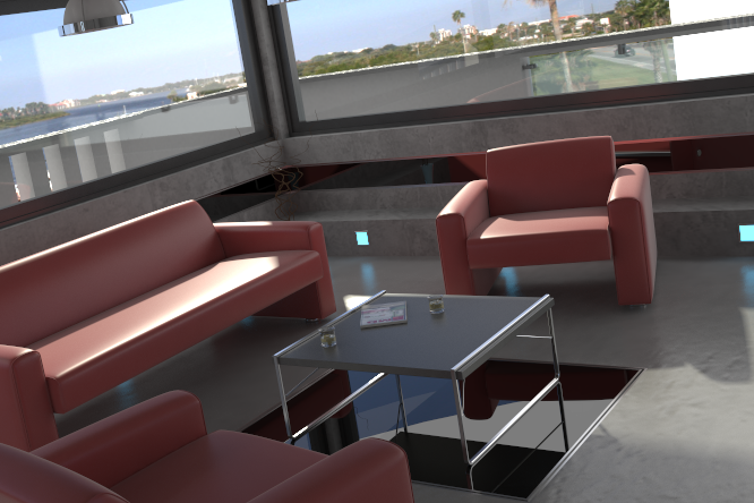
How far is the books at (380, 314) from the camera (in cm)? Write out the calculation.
Edges: (360, 317), (406, 311)
Physical span ≈ 23.6 cm
Span in pixels = √((406 - 360)² + (317 - 311)²) = 46 px
Focal length ≈ 1000 px
Distance from the camera = focal length · physical span / span in pixels = 1000 · 23.6 / 46 = 513.0 cm
